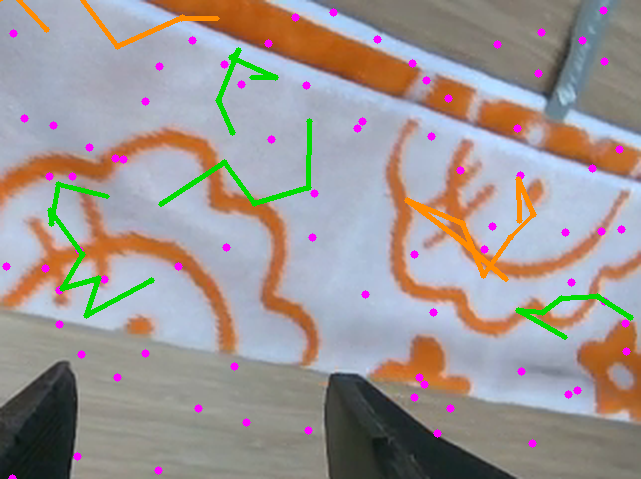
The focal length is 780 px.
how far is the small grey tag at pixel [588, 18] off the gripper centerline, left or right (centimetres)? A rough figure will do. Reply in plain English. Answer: To be in line with the small grey tag at pixel [588, 18], the fingertips should slide 15 cm right.
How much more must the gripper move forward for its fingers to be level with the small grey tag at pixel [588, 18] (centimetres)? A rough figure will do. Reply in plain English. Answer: The approach-axis offset between the TCP and the small grey tag at pixel [588, 18] is 20 cm.
